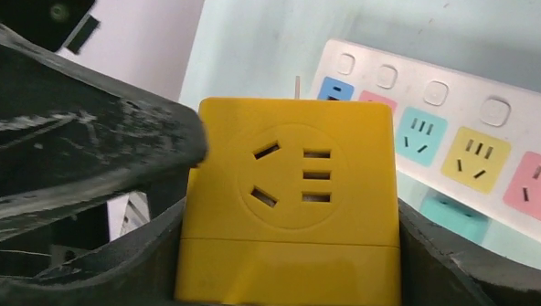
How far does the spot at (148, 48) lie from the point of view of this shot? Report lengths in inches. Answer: 23.5 inches
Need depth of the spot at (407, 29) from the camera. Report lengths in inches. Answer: 12.3 inches
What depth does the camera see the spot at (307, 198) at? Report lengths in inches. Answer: 4.3 inches
